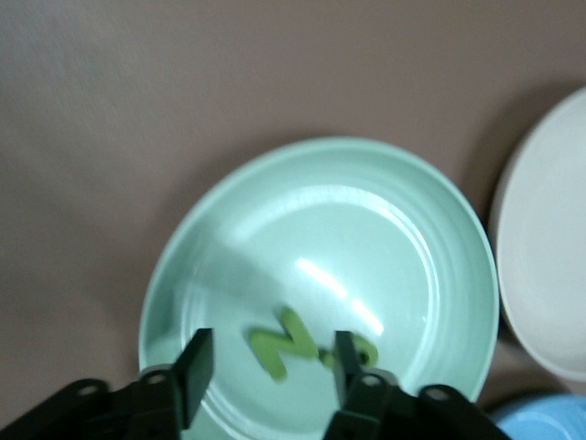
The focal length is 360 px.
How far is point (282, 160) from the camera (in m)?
0.170
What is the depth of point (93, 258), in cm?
17.2
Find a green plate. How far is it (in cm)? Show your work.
Position in the image: (332, 234)
Endpoints: (140, 332), (488, 245)
Span in the image = √((488 - 140)² + (332 - 245)²) = 359 px
Actual span ≈ 18.6 cm
Depth = focal length × actual span / span in the image = 360 × 18.6 / 359 = 18.7 cm
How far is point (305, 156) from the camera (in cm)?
17.5
